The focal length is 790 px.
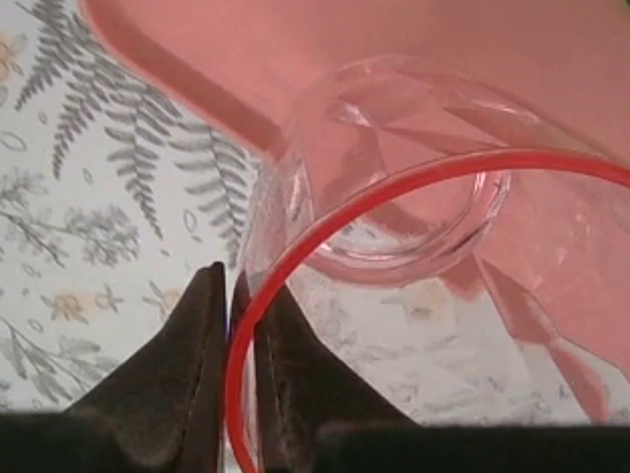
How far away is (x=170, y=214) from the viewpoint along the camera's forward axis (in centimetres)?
28.3

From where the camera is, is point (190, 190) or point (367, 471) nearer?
point (367, 471)

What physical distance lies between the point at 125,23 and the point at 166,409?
0.20m

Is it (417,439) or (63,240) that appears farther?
(63,240)

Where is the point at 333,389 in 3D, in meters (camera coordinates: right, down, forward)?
(0.002, 0.017, 0.090)

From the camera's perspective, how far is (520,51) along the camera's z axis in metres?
0.25

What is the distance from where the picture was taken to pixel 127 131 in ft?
0.90

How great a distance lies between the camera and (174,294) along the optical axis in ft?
0.97

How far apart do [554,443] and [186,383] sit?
0.200ft

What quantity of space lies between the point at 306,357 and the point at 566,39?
0.610ft

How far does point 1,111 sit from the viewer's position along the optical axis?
273mm

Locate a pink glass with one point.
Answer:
[492,292]

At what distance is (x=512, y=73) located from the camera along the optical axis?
10.02 inches

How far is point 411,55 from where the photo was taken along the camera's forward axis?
0.834 ft

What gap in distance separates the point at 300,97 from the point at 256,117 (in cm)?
1.6

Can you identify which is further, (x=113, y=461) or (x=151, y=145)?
(x=151, y=145)

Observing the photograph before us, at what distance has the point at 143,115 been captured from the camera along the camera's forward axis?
27.0cm

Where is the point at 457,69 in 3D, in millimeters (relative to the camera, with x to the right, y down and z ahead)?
(45, -54, 255)
